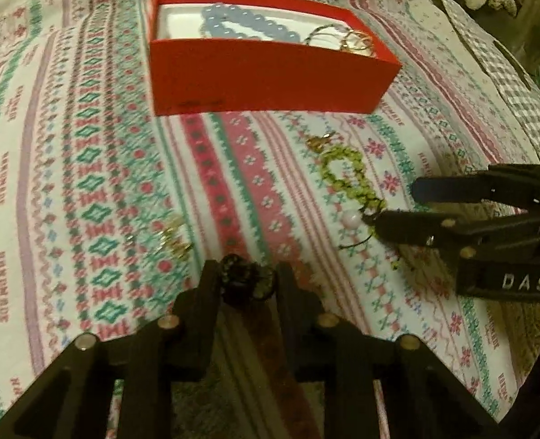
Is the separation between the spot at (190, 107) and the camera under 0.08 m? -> no
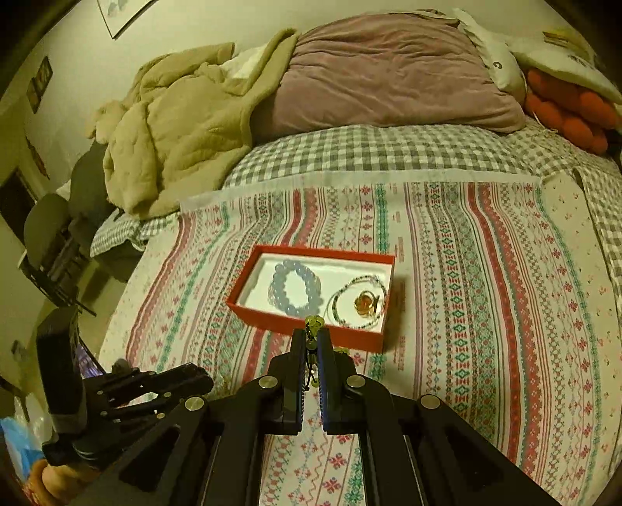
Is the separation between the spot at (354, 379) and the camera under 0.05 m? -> no
